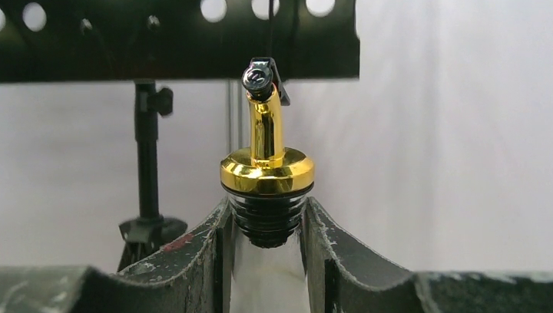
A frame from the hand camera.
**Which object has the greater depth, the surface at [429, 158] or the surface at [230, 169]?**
surface at [429, 158]

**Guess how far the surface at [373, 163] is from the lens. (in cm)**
40.4

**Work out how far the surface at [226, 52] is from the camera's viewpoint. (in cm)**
26.8

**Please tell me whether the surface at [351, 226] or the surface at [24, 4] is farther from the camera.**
surface at [351, 226]

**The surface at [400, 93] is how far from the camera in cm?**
36.8

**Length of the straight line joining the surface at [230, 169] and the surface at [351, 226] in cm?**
34.9

